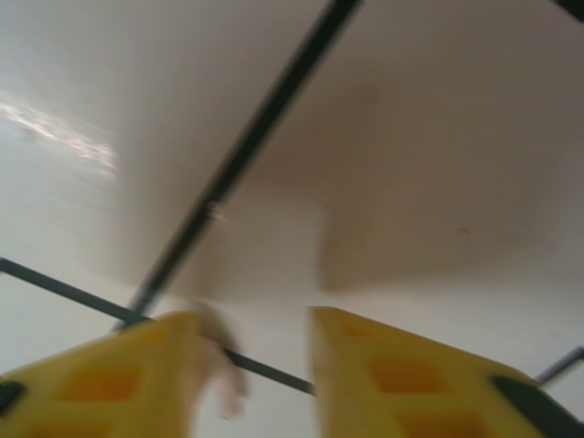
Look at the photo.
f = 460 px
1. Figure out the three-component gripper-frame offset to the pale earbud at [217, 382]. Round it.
1 centimetre left, 2 centimetres down, 1 centimetre forward
